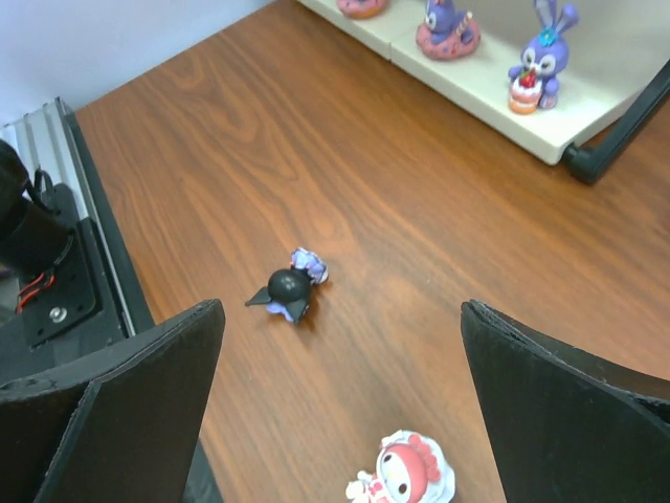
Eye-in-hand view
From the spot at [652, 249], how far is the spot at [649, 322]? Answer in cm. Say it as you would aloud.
Six centimetres.
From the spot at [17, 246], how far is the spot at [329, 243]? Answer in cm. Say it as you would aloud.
Twenty-eight centimetres.
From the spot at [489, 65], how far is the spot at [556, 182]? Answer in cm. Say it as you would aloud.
Fourteen centimetres.
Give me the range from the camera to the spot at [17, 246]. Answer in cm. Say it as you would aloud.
Thirty-six centimetres.
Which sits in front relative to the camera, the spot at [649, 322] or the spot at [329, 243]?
The spot at [649, 322].
